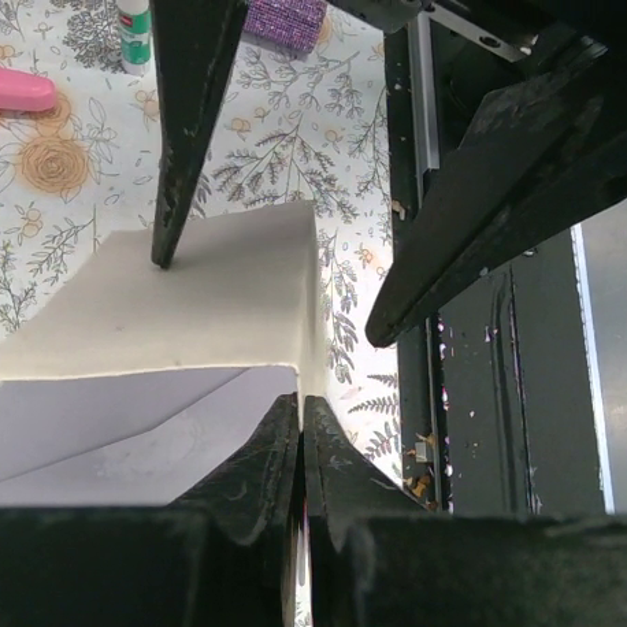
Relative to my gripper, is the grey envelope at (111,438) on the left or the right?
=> left
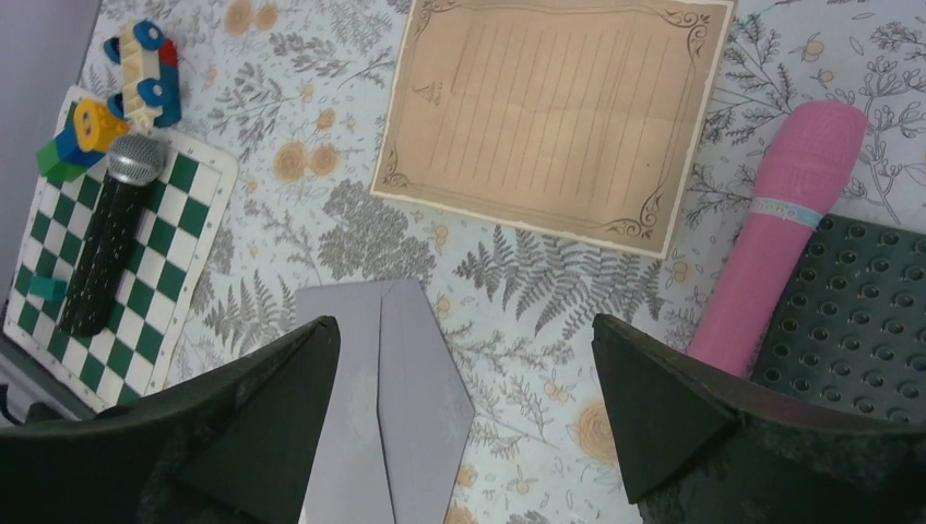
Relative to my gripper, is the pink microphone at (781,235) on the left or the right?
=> right
